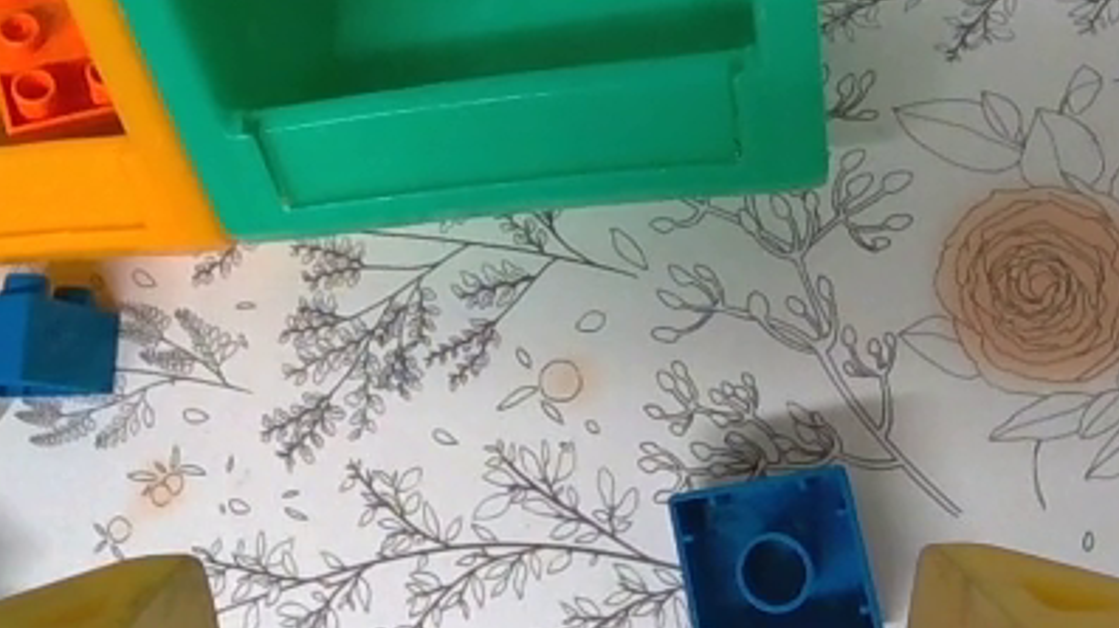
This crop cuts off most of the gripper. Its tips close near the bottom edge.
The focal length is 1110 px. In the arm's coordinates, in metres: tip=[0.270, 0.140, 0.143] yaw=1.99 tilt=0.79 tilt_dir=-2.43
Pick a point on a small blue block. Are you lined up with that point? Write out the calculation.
Small blue block: pixel (776, 570)
Spot straight below the gripper: (737, 566)
Offset right in the picture ≈ 0.006 m
Offset up in the picture ≈ -0.001 m
Picture right, in the arm's axes = (cos(yaw), sin(yaw)) = (cos(1.99), sin(1.99)) = (-0.407, 0.913)
Picture up, in the arm's axes = (-sin(yaw), cos(yaw)) = (-0.913, -0.407)
Move = offset right × picture right + offset up × picture up = 0.006 × (-0.407, 0.913) + (-0.001) × (-0.913, -0.407) = (-0.002, 0.006) m
Target = tip + move = (0.270, 0.140) + (-0.002, 0.006) = (0.268, 0.146) m
Distance to move = √((-0.002)² + 0.006²) = 0.006 m
Lined up (within 0.02 m)? 0.006 < 0.02, so yes
